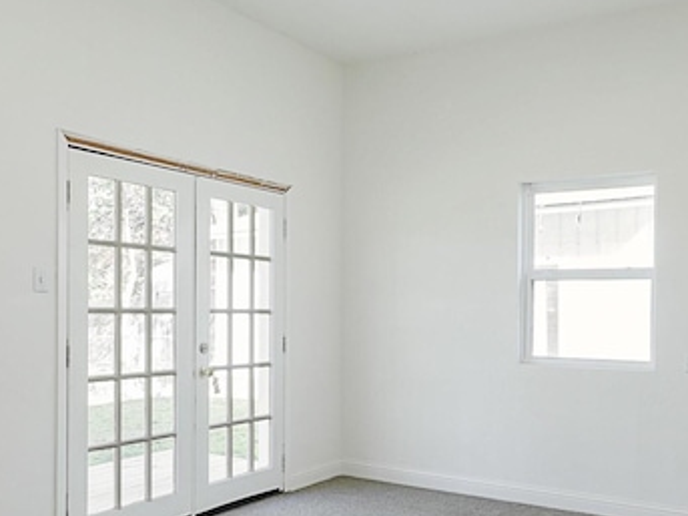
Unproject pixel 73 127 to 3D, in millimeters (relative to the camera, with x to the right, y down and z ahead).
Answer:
(-1317, -633, 3989)

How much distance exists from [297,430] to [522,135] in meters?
2.52

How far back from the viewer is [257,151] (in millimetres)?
5046

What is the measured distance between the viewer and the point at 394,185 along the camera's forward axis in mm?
5518

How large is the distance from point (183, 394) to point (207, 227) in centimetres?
99

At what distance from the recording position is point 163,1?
4491 mm

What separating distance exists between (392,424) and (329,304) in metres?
0.99

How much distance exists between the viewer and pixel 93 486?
4.00 m

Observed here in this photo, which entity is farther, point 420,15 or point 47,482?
point 420,15

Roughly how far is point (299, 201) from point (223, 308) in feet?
3.37

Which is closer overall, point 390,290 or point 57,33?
point 57,33

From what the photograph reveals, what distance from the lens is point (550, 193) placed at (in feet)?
16.1

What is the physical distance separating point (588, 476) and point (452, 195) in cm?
208

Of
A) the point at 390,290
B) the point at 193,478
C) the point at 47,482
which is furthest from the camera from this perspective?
the point at 390,290

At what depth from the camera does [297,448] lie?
17.3 feet

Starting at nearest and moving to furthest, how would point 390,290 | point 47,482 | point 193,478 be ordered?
point 47,482 < point 193,478 < point 390,290

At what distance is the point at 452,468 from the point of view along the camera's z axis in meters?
5.09

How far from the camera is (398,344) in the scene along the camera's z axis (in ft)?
17.8

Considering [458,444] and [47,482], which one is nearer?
[47,482]

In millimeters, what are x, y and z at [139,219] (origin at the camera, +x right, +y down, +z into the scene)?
(-1089, -197, 4291)

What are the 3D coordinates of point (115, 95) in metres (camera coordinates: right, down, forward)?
(-1.17, -0.84, 4.20)

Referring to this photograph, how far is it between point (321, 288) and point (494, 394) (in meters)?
1.48

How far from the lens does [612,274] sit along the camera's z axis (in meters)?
4.61
